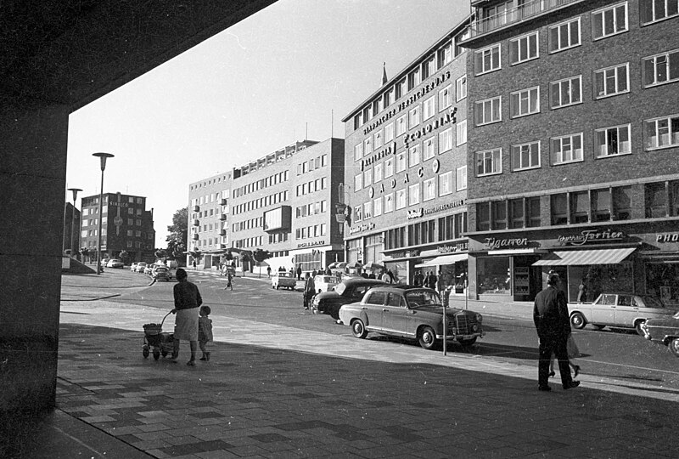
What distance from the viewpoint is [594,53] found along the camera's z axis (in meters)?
35.8

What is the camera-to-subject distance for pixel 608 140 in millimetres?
35031

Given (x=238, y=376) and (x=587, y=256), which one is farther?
(x=587, y=256)

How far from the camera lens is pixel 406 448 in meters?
6.11

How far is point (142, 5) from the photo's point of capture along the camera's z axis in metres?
5.43

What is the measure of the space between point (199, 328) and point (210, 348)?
214cm

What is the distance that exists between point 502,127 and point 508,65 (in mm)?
3853

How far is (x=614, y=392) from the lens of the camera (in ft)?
33.2

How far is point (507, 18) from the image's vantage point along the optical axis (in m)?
41.0

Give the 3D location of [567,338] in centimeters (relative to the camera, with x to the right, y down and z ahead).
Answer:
(361, 173, 1023)

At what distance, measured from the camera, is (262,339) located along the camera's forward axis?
56.4 ft

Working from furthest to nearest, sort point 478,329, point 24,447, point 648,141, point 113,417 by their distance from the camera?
point 648,141 > point 478,329 > point 113,417 > point 24,447

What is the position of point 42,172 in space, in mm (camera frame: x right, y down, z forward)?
(-3429, -662, 7457)

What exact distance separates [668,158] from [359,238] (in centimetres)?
4030

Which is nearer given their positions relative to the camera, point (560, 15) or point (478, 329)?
point (478, 329)

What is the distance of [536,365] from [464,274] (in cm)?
3094

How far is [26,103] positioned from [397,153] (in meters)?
52.0

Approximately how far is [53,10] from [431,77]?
4739cm

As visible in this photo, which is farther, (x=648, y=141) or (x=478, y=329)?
(x=648, y=141)

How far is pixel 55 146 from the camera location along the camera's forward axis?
7586 mm

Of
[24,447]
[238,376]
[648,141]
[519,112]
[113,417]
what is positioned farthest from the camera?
[519,112]

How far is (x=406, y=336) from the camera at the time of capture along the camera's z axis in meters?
17.2

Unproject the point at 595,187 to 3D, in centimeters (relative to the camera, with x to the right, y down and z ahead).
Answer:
(1402, -230, 3534)
